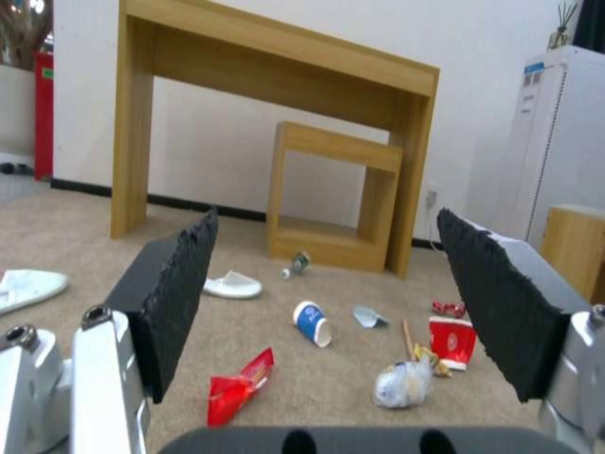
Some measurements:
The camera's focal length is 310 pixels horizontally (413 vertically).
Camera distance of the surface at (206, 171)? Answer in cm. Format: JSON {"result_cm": 191.0}
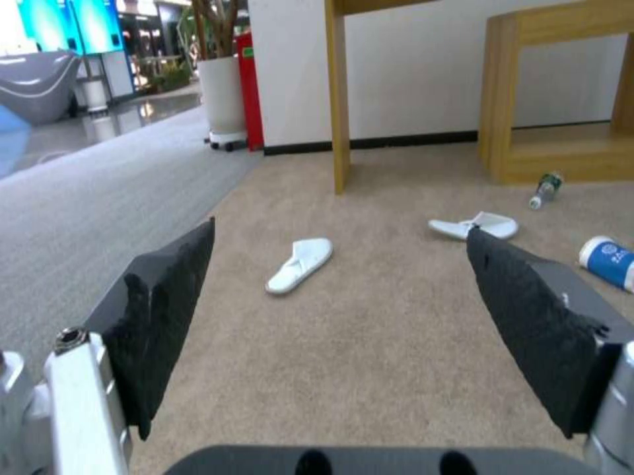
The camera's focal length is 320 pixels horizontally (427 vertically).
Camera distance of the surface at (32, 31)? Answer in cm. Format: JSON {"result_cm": 512.1}
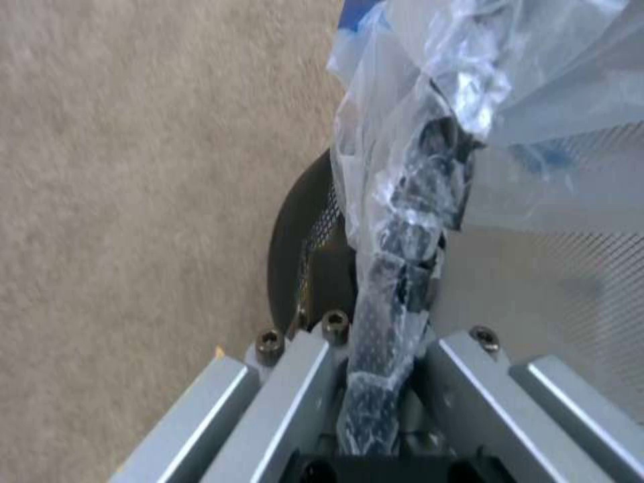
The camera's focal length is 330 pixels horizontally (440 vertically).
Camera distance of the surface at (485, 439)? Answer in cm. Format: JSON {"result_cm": 7.4}
